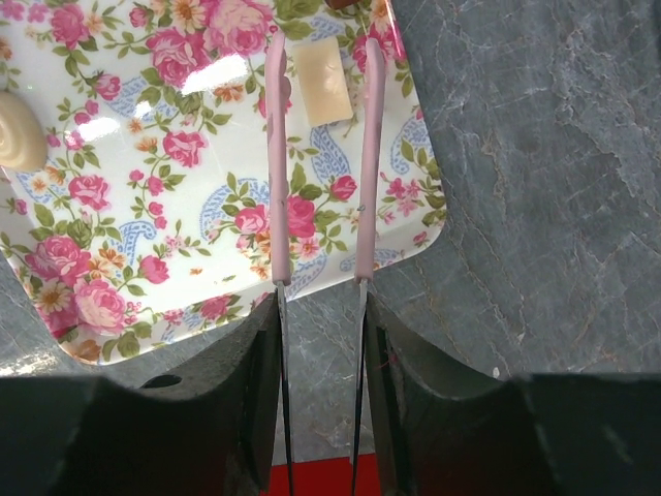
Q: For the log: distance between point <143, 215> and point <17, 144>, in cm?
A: 6.1 cm
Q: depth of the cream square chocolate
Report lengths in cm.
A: 18.8 cm
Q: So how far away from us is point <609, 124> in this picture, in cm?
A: 21.6 cm
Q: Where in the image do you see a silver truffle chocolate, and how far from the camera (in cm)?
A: I can't tell, because I don't see any silver truffle chocolate.
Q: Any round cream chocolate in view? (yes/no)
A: yes
